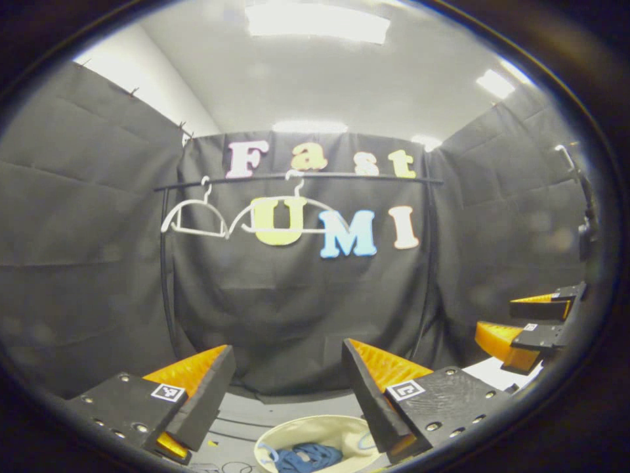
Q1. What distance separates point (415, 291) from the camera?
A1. 1.259 m

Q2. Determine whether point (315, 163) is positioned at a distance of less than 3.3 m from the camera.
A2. yes

